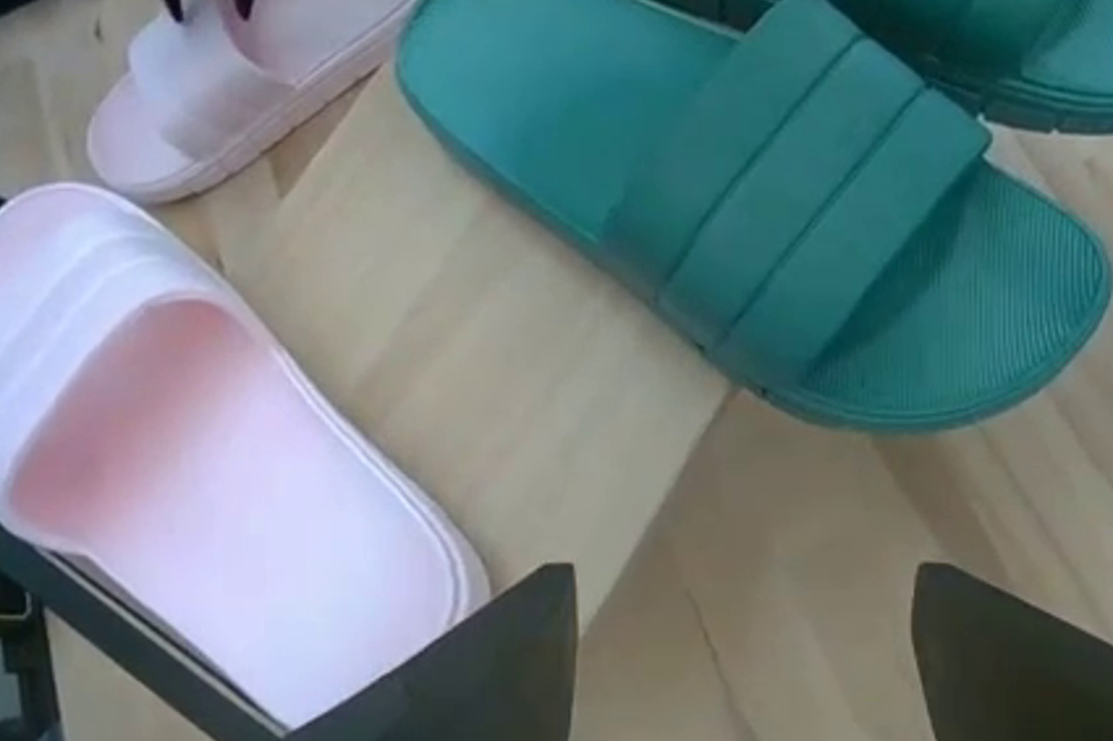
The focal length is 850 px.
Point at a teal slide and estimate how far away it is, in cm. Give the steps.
Location: (755, 166)
Edge pixels: (648, 304), (862, 36)
Apparent span = sqrt((862 - 648)^2 + (304 - 36)^2) = 343 px
True span ≈ 9.9 cm
Depth = focal length * true span / apparent span = 850 * 9.9 / 343 = 24.5 cm
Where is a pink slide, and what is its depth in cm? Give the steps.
Location: (168, 456)
Edge pixels: (79, 559), (290, 359)
Apparent span = sqrt((290 - 79)^2 + (559 - 359)^2) = 291 px
True span ≈ 8.8 cm
Depth = focal length * true span / apparent span = 850 * 8.8 / 291 = 25.7 cm
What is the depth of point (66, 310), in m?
0.259
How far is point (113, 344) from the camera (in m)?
0.255
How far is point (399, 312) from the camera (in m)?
0.314
